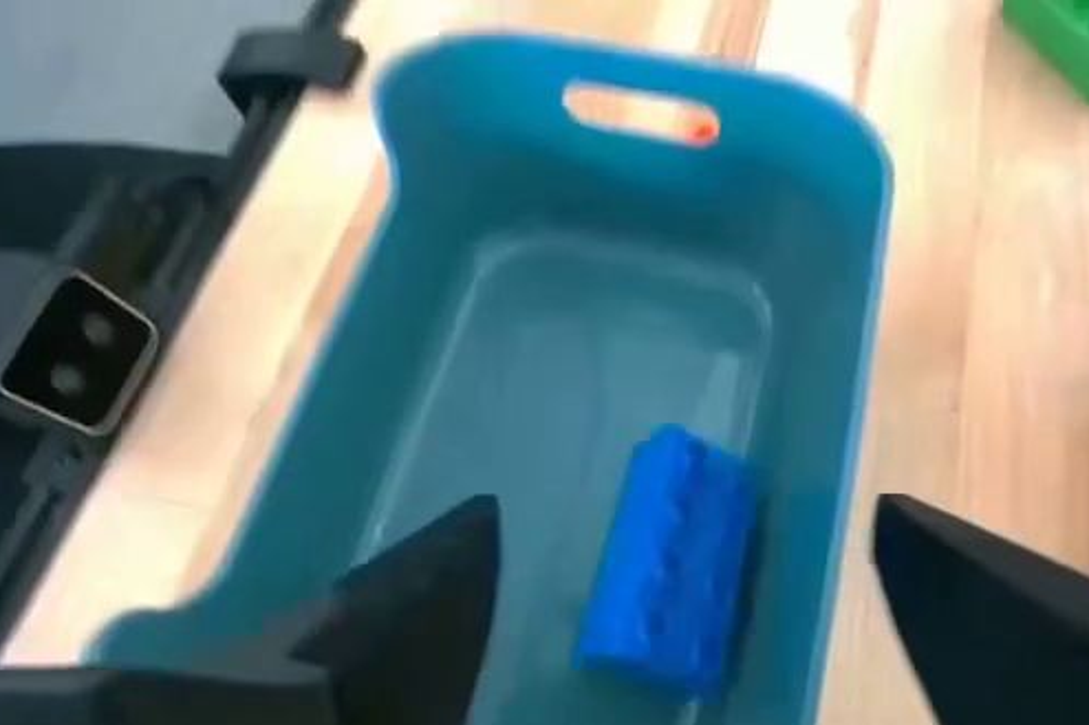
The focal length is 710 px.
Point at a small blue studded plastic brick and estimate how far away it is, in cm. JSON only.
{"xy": [662, 609], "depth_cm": 18.9}
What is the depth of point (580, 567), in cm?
21.9
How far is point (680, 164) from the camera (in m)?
0.226
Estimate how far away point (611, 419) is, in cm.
23.7
